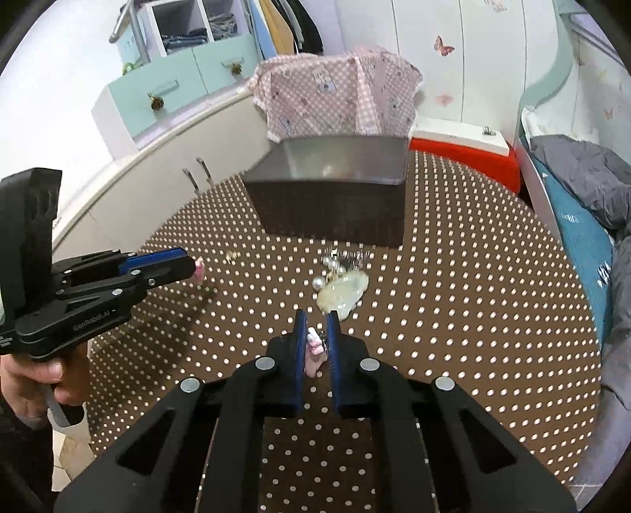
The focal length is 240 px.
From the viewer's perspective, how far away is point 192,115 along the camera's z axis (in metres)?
0.726

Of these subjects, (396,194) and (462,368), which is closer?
(462,368)

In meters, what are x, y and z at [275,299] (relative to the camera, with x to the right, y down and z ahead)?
(-0.032, 0.034, 0.197)

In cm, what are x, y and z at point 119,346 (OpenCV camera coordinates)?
(-20.8, 9.5, 18.6)

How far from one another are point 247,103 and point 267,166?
33.56 inches

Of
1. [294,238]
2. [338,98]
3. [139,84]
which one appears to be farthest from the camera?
[338,98]

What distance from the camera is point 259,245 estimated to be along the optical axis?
24.5 cm

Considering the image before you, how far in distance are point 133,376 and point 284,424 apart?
0.509ft

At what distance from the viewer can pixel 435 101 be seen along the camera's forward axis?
1.124 meters

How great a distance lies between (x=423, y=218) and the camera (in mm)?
224

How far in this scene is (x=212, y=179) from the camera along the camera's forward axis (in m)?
0.821

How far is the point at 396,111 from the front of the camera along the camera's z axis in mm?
973

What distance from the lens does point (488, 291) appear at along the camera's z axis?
0.157 m

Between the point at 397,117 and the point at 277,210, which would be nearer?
the point at 277,210

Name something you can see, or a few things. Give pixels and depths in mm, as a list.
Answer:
- pale green stone charm (343, 294): 178 mm

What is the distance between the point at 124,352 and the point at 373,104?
36.12 inches

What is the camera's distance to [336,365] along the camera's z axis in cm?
7.6

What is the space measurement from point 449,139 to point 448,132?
4.9 centimetres
